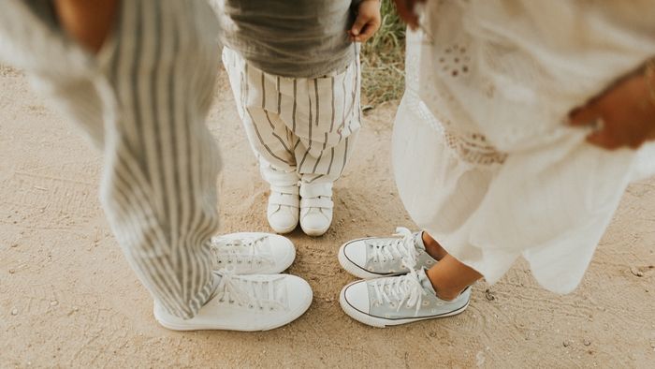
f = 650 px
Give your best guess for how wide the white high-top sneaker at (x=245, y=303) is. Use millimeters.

109 mm

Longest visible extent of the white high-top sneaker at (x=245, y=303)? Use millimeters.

273 mm

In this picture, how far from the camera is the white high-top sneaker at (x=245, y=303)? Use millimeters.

1117 mm

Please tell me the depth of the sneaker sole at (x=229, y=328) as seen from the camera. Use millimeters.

1126 mm

